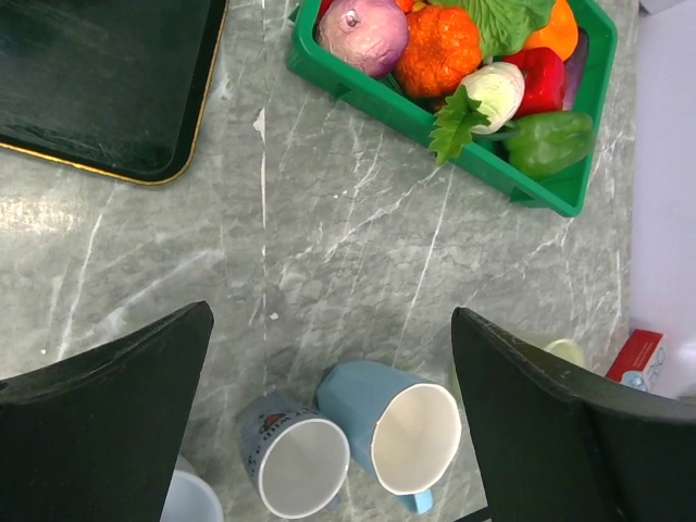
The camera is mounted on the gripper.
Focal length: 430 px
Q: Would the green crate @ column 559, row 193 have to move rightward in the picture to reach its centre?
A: no
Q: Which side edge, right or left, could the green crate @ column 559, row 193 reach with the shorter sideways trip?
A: right
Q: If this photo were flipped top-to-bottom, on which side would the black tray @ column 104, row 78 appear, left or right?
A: left
